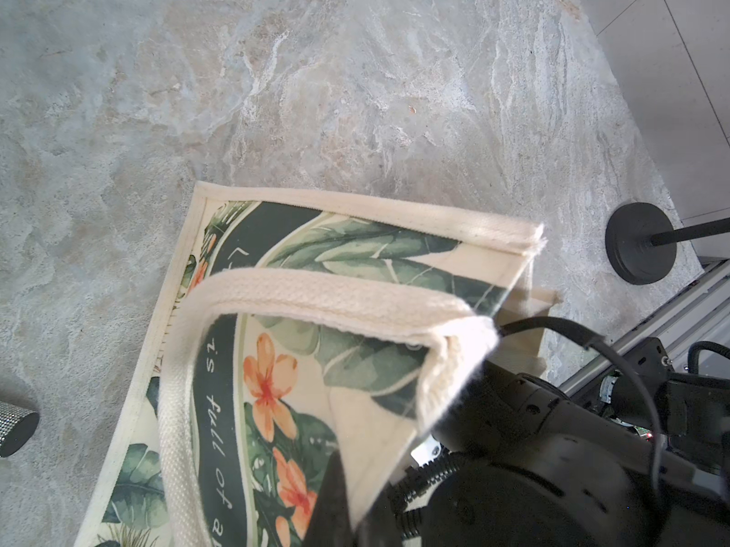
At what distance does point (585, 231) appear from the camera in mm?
469

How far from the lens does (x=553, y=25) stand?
48.4 cm

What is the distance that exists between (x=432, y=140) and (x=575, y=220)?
24.5cm

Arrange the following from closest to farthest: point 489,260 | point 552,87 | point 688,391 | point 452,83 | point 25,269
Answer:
point 489,260 → point 25,269 → point 688,391 → point 452,83 → point 552,87

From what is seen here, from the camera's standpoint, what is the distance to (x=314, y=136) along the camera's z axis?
0.37m

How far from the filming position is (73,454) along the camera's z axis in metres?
0.28

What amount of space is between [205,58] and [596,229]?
1.867 ft

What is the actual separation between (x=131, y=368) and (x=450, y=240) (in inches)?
13.77

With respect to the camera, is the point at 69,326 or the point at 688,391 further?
the point at 688,391

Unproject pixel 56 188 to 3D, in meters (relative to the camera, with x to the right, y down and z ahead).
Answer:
(-0.314, -0.081, 0.302)

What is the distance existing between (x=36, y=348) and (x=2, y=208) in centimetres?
13.4

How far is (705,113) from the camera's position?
1.615 feet

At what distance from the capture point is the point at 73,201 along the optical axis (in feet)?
1.00

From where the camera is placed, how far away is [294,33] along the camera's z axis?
0.38 m

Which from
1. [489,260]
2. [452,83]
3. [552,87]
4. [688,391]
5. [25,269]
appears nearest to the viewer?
[489,260]

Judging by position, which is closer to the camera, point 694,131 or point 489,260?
point 489,260

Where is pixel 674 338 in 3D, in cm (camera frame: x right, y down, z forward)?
(45.4, 8.9, 46.3)

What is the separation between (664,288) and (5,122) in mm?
869

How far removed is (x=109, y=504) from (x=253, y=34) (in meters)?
0.50

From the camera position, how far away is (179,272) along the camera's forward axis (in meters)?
0.32

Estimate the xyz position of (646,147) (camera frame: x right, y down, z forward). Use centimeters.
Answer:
(47.3, -19.7, 54.1)

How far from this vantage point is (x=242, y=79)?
1.176 feet
